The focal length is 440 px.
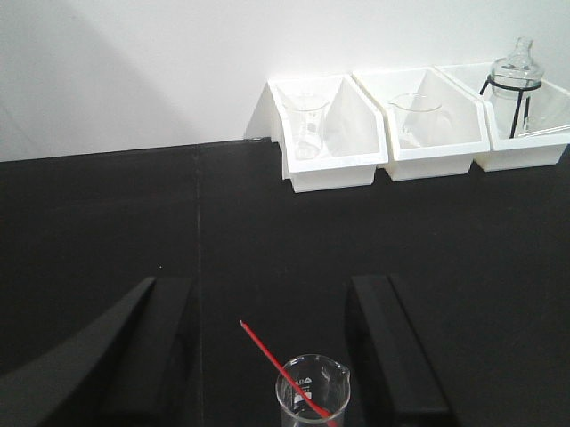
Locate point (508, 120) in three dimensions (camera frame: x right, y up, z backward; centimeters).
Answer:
(37.7, 12.0, -71.6)

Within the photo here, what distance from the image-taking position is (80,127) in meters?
0.798

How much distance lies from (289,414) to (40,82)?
2.225ft

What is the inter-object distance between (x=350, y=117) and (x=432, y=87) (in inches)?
6.65

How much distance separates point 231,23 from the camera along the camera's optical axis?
2.421 feet

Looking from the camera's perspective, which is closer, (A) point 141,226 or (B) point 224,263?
(B) point 224,263

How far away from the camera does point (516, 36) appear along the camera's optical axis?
826mm

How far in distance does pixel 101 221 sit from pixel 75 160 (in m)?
0.214

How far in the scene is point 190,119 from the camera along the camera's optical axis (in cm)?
82.1

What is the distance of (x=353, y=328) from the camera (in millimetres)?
106

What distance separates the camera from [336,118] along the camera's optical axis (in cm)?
82.7

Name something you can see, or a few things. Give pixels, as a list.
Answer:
- red spoon (278, 366)
- small clear glass beaker (312, 395)

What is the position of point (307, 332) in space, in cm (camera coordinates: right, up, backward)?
(3.5, -14.8, -47.4)

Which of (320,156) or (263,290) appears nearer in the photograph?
(263,290)

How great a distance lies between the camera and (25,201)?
2.303 ft

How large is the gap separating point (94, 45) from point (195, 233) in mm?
367

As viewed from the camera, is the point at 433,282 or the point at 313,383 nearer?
the point at 313,383

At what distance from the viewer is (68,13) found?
69.5 cm
